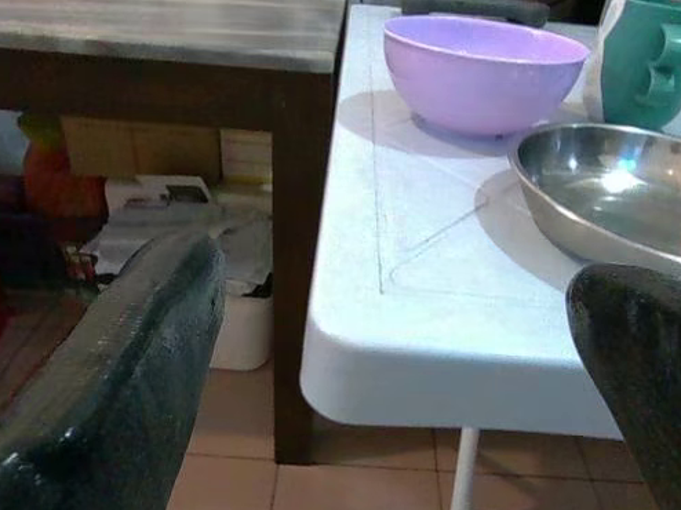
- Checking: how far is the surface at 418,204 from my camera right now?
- 11.7 inches.
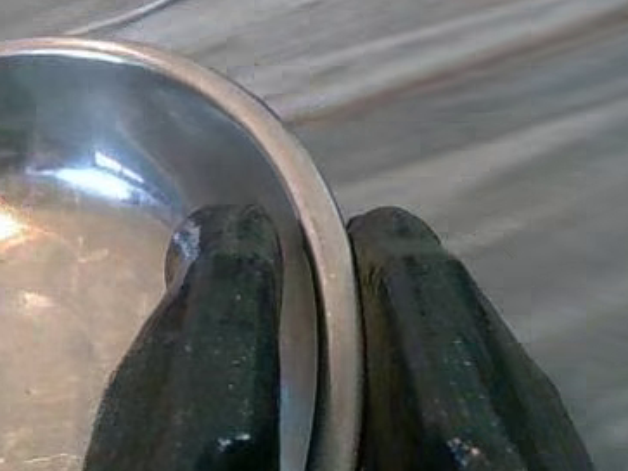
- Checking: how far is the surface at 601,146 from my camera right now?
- 6.8 inches.
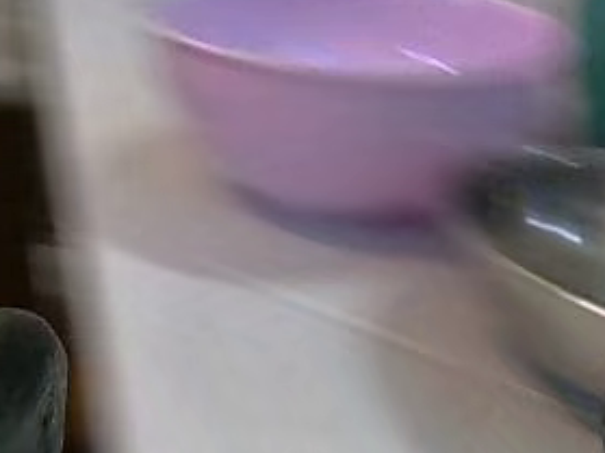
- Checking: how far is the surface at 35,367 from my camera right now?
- 3.4 inches.
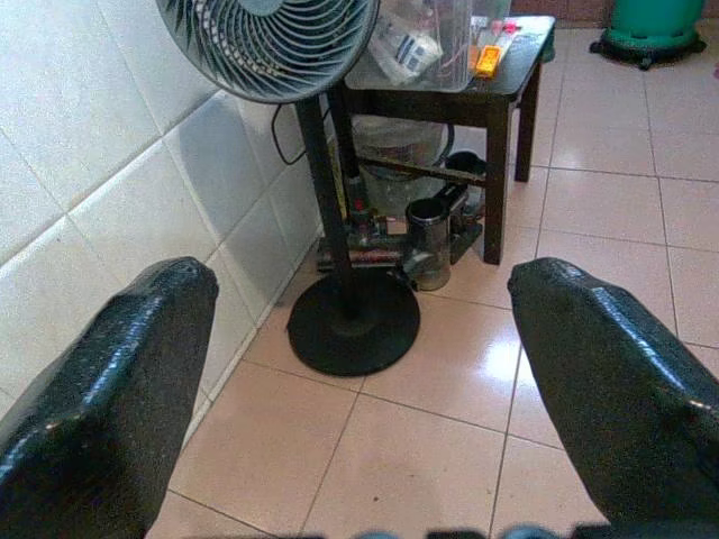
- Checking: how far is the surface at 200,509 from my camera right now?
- 30.8 inches.
